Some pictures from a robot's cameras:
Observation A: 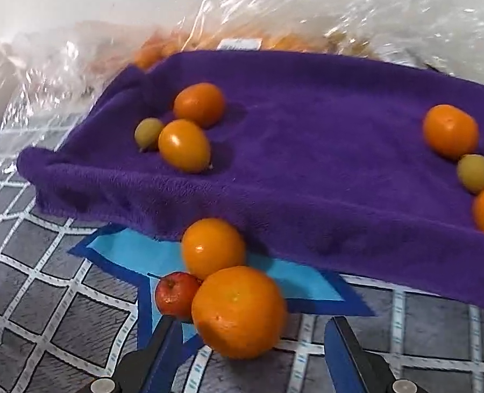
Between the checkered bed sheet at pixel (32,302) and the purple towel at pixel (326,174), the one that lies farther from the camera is the purple towel.
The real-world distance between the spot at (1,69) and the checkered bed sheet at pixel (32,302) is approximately 19 inches.
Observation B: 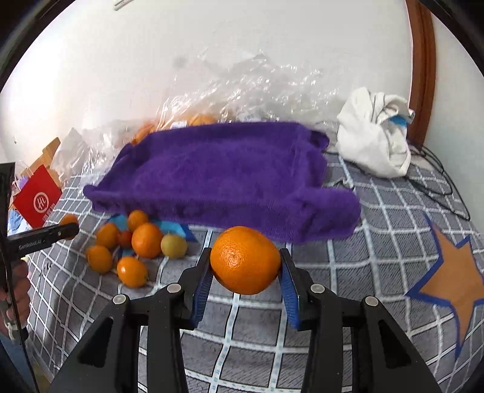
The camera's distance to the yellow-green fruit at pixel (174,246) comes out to 7 inches.
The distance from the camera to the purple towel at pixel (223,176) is 10 inches.
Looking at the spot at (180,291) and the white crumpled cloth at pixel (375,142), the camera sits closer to the spot at (180,291).
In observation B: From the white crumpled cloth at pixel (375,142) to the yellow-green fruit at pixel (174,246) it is 11 inches.
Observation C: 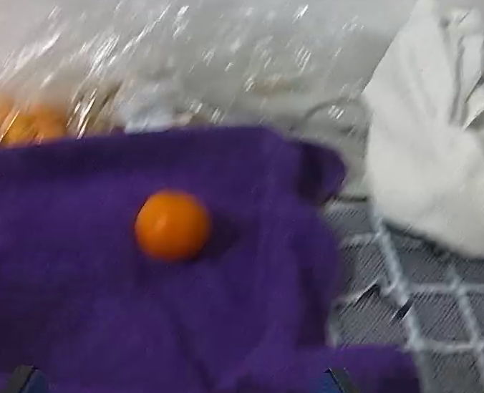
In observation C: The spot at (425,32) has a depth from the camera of 11 inches.
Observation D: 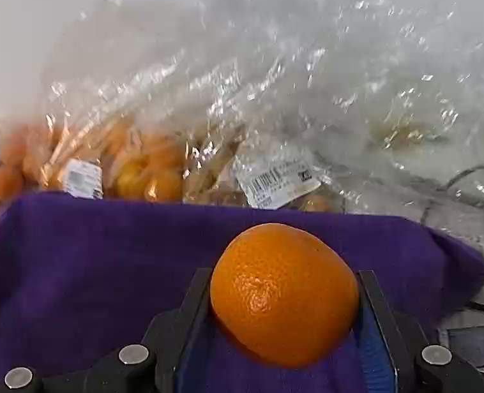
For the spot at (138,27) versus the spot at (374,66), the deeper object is the spot at (138,27).
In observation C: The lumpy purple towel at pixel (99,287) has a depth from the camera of 10 inches.
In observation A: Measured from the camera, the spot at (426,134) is 8 inches away.
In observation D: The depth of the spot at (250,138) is 11 inches.
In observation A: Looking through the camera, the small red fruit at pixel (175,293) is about 6 inches away.
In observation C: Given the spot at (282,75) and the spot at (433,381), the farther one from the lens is the spot at (282,75).
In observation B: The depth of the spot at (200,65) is 14 inches.
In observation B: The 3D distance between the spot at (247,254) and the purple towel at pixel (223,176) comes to 7 inches.
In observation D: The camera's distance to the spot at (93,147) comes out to 14 inches.
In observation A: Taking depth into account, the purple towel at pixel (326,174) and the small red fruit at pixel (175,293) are 5 inches apart.
